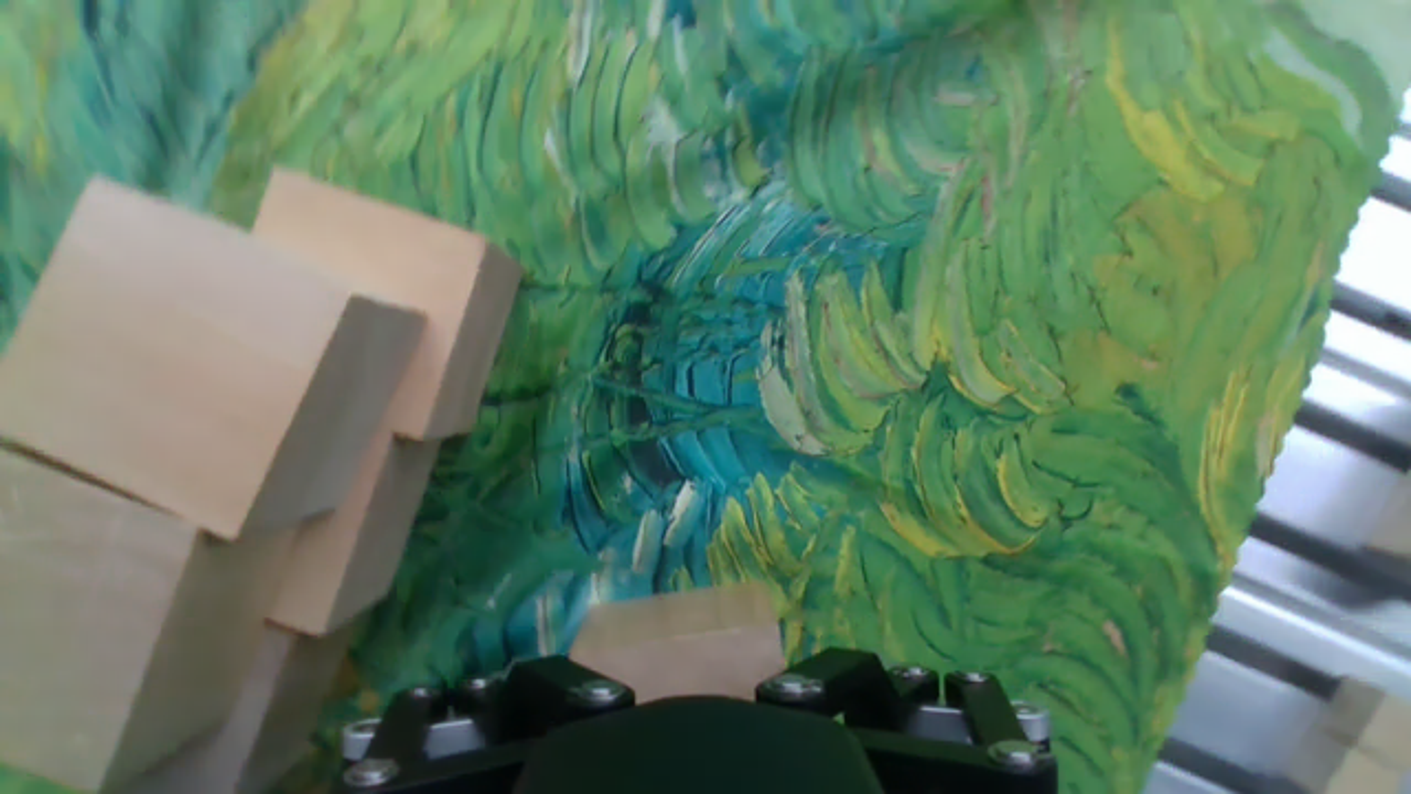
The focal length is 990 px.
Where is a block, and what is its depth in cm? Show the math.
Position in the image: (203, 365)
Edges: (139, 497), (259, 244)
Size in pixels = √((259 - 139)² + (497 - 244)²) = 280 px
Real size ≈ 5.8 cm
Depth = focal length × real size / size in pixels = 990 × 5.8 / 280 = 20.5 cm
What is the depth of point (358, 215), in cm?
26.7
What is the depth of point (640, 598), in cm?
32.4
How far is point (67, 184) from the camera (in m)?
0.322
